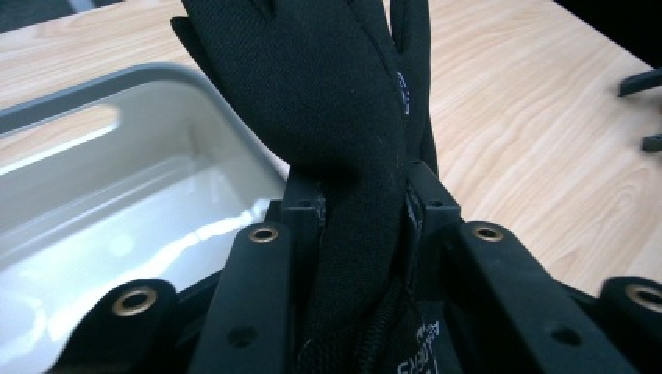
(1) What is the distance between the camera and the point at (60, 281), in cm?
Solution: about 22.1 cm
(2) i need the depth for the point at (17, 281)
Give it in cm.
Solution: about 21.8 cm
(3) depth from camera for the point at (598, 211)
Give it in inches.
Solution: about 12.7 in
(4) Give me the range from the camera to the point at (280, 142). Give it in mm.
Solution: about 92 mm
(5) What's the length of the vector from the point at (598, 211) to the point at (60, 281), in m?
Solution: about 0.449 m
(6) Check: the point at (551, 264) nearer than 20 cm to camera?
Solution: no
